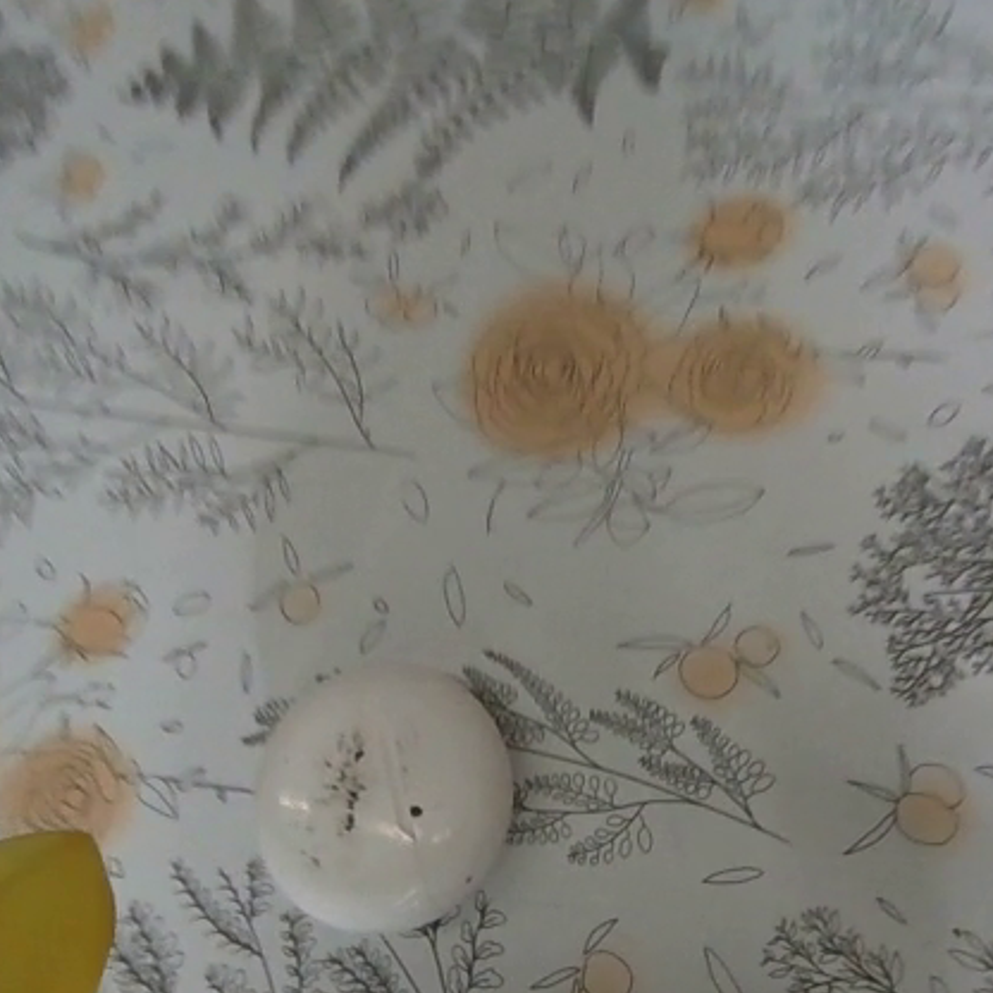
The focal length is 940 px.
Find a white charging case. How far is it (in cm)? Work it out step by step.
Location: (385, 798)
Opposite edges: (385, 667), (385, 932)
Size in the image = 932 - 667 = 265 px
Real size ≈ 4.7 cm
Depth = focal length · real size / size in the image = 940 · 4.7 / 265 = 16.7 cm
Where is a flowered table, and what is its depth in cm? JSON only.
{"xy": [137, 306], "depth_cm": 24.2}
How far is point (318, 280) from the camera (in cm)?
23.7
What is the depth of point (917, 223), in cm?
21.7
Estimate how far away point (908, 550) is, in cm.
19.1
